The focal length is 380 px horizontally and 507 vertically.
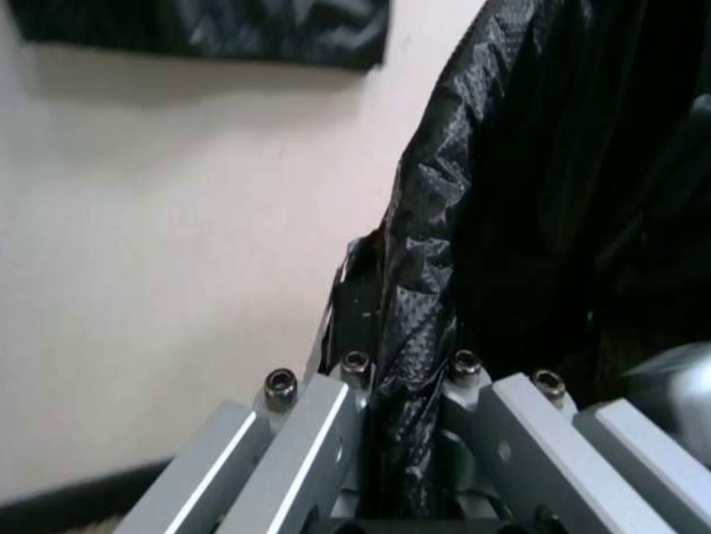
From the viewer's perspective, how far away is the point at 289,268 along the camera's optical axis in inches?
16.50

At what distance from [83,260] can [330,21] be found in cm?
26.8

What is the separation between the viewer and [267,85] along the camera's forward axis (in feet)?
1.124

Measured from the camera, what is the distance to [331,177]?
40.1cm

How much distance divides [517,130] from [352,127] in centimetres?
27.0

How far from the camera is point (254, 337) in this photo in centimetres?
43.0

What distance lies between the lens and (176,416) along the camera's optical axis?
426 mm

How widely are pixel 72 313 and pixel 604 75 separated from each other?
1.355 ft

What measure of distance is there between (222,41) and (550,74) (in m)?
0.248

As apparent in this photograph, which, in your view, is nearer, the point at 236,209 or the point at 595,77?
the point at 595,77

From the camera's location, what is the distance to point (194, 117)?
32.7cm

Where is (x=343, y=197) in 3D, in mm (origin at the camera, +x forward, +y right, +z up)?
(416, -13, 57)

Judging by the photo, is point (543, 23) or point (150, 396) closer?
point (543, 23)

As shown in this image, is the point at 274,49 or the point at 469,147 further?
the point at 274,49

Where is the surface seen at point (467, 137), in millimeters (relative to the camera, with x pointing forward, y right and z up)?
(114, 34, 30)

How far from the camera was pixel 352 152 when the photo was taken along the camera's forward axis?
1.315ft

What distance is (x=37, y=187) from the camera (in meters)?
0.293

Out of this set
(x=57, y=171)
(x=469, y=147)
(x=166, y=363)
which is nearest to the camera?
(x=469, y=147)

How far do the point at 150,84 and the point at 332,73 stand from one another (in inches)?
6.32

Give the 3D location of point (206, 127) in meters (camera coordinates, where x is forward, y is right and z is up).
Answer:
(0.334, -0.133, 0.093)

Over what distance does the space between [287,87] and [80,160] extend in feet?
0.584

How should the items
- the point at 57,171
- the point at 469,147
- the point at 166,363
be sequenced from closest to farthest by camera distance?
1. the point at 469,147
2. the point at 57,171
3. the point at 166,363

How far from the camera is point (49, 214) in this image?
30.4 centimetres
